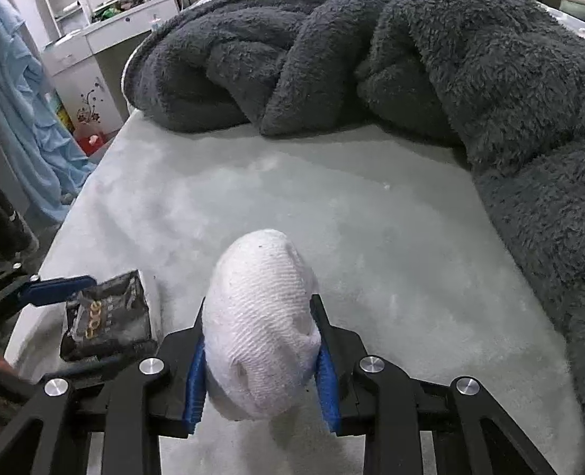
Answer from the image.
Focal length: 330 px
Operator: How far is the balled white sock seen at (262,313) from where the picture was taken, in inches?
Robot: Roughly 3.6 in from the viewpoint.
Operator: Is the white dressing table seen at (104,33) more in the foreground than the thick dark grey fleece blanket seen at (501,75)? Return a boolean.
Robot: false
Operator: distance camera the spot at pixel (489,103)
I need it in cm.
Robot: Approximately 16.8 cm.
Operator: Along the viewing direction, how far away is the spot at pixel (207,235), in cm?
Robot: 24.2 cm or so.
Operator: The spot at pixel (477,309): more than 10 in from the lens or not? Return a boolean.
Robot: false
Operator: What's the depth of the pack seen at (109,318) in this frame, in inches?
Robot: The depth is 6.9 in.
